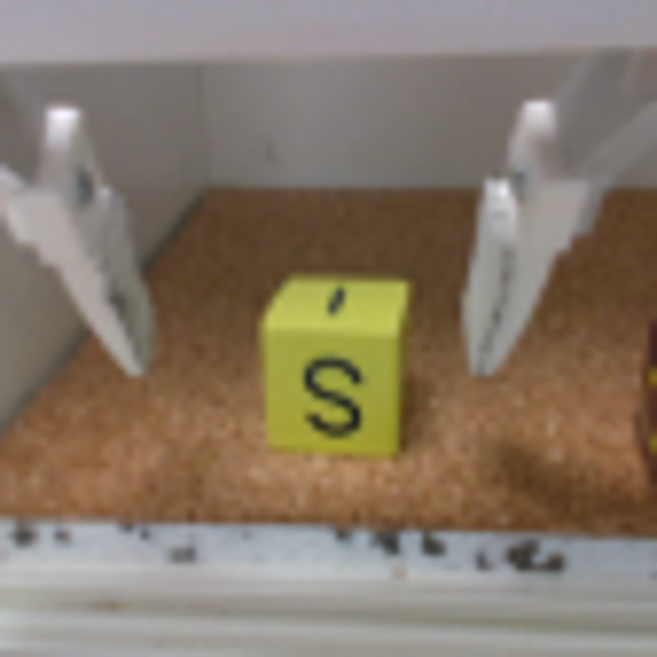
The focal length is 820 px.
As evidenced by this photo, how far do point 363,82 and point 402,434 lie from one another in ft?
0.88

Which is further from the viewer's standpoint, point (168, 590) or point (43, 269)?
point (43, 269)

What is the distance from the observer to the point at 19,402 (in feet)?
0.76

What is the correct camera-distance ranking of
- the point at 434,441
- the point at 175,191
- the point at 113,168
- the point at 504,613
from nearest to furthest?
the point at 504,613 → the point at 434,441 → the point at 113,168 → the point at 175,191

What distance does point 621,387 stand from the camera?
235mm

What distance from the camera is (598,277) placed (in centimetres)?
31.6

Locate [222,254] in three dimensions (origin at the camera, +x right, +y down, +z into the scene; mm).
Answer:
(-48, -32, 349)

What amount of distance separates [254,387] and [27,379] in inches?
2.54

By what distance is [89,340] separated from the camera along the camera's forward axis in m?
0.27

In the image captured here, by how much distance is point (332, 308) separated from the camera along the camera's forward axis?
0.20 m

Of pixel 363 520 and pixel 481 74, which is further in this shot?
pixel 481 74

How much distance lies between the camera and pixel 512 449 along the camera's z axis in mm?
206

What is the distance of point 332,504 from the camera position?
0.611ft

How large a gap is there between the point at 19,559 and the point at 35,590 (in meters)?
0.01

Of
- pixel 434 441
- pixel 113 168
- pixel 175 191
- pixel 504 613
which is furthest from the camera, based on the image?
pixel 175 191

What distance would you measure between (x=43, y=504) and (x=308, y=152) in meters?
0.30

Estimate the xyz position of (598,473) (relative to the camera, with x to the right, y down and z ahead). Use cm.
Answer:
(6.2, 3.4, 19.6)

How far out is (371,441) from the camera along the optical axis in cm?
20.0

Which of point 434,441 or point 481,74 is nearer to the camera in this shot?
point 434,441

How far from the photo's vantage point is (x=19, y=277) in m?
0.23

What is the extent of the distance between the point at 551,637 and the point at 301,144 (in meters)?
0.33

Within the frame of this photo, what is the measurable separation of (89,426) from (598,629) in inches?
5.27

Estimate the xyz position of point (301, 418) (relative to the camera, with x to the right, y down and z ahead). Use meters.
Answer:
(-0.009, 0.022, 0.200)
